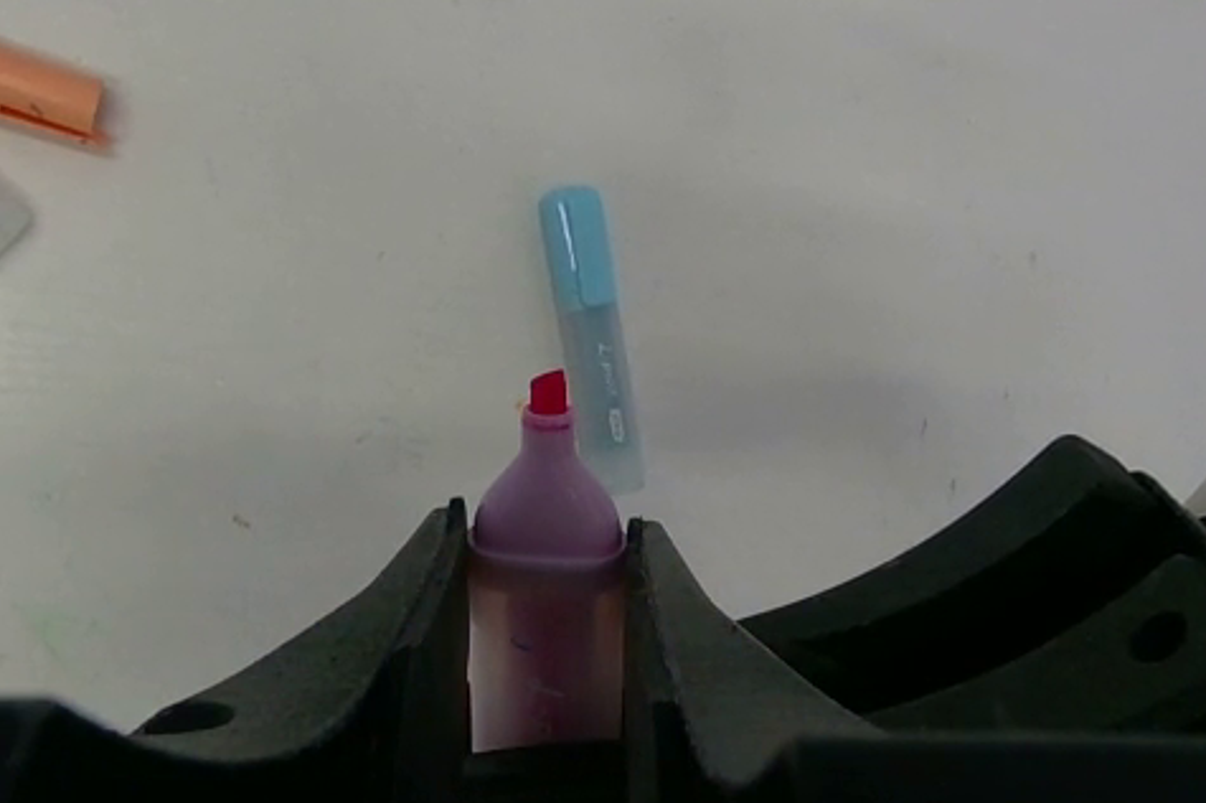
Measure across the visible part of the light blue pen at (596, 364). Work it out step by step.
True span ≈ 11.7 cm
Endpoints: (567, 189), (618, 495)
Span in the image = √((618 - 567)² + (495 - 189)²) = 310 px
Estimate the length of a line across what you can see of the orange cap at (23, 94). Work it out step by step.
True span ≈ 1.9 cm
Endpoints: (14, 120), (36, 57)
Span in the image = √((36 - 14)² + (120 - 57)²) = 67 px
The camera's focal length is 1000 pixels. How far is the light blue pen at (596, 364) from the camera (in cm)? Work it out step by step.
Depth = focal length · true span / span in the image = 1000 · 11.7 / 310 = 37.7 cm
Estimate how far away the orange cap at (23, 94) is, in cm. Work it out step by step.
Depth = focal length · true span / span in the image = 1000 · 1.9 / 67 = 28.4 cm
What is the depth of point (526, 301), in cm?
37.5
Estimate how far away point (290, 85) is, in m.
0.330
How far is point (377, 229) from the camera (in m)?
0.346
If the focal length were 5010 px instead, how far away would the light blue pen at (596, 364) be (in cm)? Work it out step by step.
Depth = focal length · true span / span in the image = 5010 · 11.7 / 310 = 189.1 cm
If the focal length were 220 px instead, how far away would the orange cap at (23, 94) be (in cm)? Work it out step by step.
Depth = focal length · true span / span in the image = 220 · 1.9 / 67 = 6.2 cm
